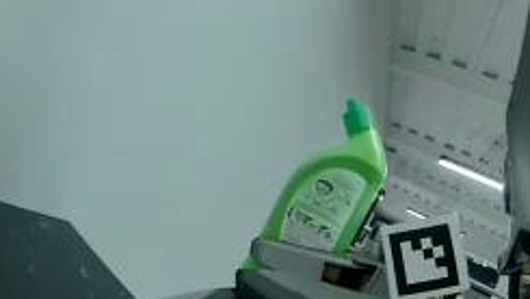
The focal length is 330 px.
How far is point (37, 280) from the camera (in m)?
0.366
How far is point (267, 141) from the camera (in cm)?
127.3
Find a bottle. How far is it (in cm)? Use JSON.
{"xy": [327, 191], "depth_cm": 32.3}
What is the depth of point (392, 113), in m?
3.777
